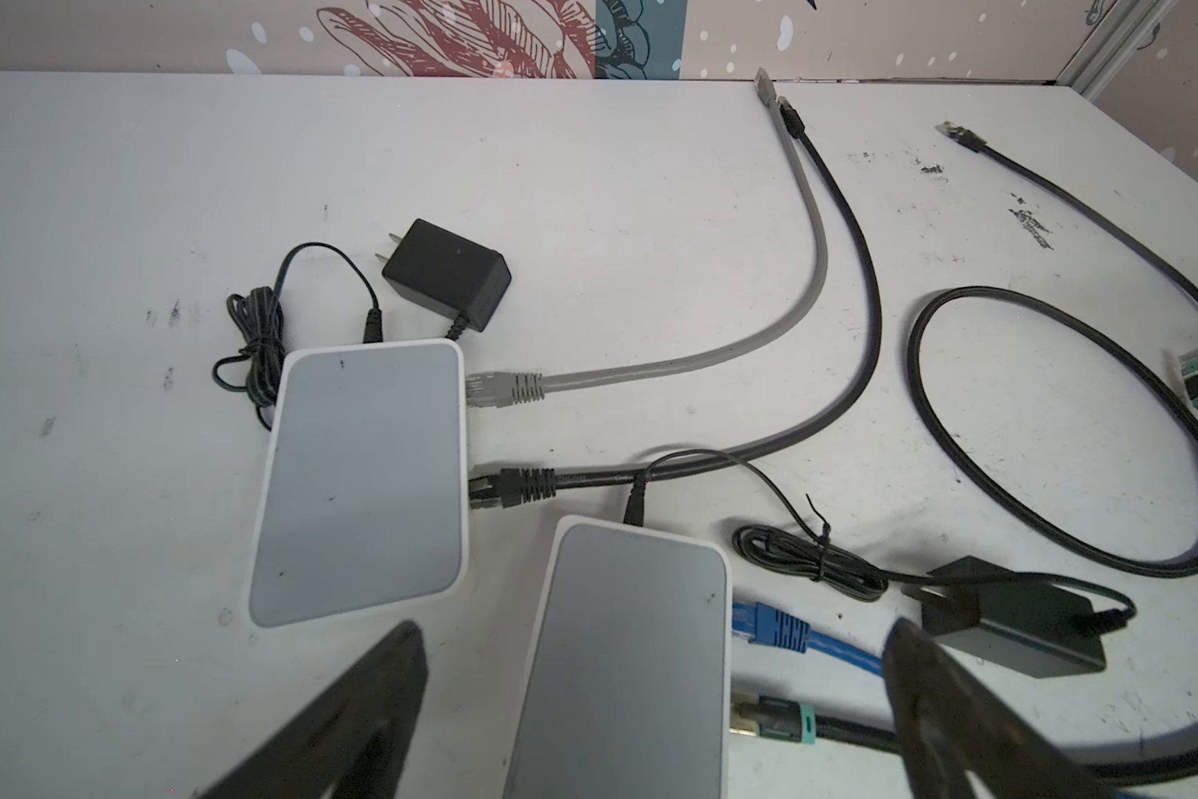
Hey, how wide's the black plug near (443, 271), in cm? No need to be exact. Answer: 4
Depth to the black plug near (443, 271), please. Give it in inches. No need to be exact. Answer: 9
